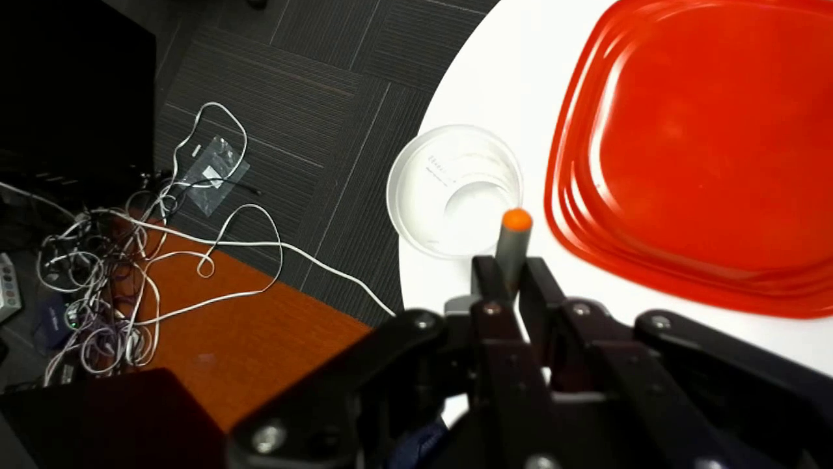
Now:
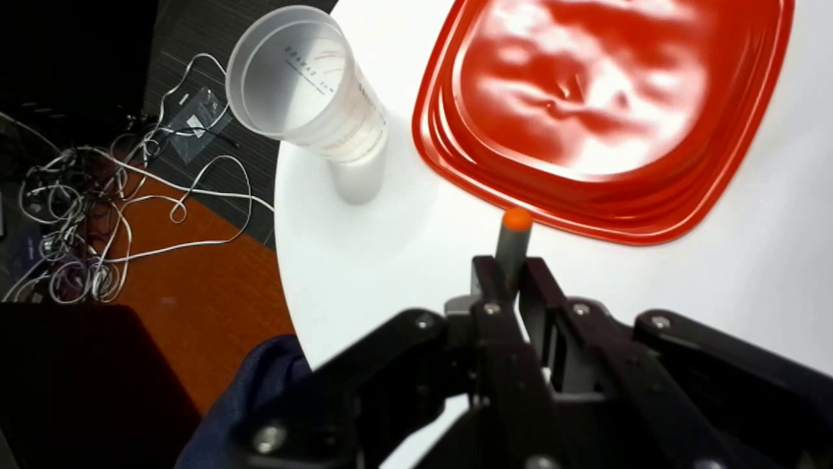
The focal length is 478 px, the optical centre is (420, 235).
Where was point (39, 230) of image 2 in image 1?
[61, 300]
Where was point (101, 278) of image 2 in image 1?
[133, 342]
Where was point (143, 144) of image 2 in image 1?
[159, 201]
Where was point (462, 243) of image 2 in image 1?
hidden
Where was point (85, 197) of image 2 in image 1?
[105, 260]
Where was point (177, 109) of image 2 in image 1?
[191, 161]
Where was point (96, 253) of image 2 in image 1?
[124, 316]
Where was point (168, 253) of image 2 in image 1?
[200, 309]
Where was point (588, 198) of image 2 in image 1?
[748, 277]
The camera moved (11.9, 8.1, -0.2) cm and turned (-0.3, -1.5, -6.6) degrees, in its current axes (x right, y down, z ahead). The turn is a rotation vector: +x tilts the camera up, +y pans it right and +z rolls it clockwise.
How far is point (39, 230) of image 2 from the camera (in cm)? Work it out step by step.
Match in image 1: (61, 300)
Lens distortion: small
Without the rotation = (61, 300) rotated by (0.3, 1.5, 6.6) degrees = (76, 256)
Shift in x = 76 - 39 = 37 px
Pixels from centre = 76 - 420 = -344 px
Depth = (focal length · move right - pixels from centre · move ahead) / shift = (478 · 11.9 - (-344) · (-0.2)) / 37 = (5688.2 - 68.8) / 37 = 5619.4 / 37 = 151.9 cm
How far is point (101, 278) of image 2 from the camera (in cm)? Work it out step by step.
Match in image 1: (133, 342)
Lens distortion: small
Without the rotation = (133, 342) rotated by (0.3, 1.5, 6.6) degrees = (140, 305)
Shift in x = 140 - 101 = 39 px
Pixels from centre = 140 - 420 = -280 px
Depth = (focal length · move right - pixels from centre · move ahead) / shift = (478 · 11.9 - (-280) · (-0.2)) / 39 = (5688.2 - 56) / 39 = 5632.2 / 39 = 144.4 cm
